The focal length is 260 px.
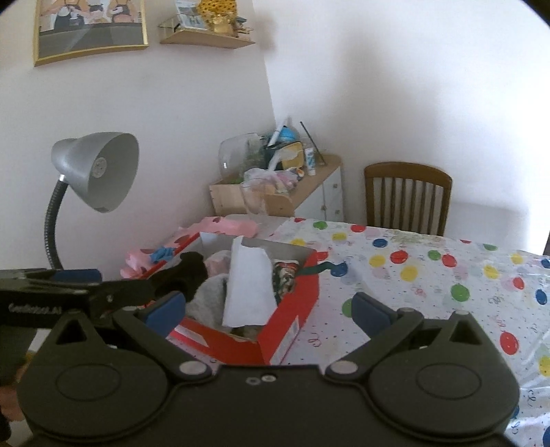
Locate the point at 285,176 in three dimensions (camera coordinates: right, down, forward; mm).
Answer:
(53, -214, 922)

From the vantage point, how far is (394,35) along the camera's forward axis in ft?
2.607

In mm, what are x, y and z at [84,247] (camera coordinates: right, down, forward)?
(-511, 35, 567)

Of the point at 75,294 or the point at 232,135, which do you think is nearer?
the point at 75,294

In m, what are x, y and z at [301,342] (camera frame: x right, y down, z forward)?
(0.051, 0.177, 0.394)

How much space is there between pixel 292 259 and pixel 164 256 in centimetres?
36.3

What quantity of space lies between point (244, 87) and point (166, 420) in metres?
1.255

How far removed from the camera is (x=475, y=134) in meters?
0.830

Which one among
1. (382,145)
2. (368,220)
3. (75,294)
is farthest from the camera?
(368,220)

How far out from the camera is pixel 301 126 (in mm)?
1267

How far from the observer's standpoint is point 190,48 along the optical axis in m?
0.750

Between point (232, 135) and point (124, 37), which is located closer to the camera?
point (124, 37)

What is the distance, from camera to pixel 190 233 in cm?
80.1

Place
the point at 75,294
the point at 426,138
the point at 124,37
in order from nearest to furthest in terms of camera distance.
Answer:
the point at 75,294, the point at 124,37, the point at 426,138

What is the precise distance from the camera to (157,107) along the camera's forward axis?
27.68 inches

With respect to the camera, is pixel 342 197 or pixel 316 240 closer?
pixel 316 240

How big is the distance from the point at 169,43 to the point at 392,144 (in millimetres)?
1059

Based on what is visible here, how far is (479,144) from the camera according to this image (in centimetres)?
83.8

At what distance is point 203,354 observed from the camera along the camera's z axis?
0.396 metres

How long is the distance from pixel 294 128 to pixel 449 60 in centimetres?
89.4

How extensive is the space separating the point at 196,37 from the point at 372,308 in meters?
0.989

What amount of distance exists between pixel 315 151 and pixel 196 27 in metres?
0.781

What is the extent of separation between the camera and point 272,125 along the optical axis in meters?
1.298
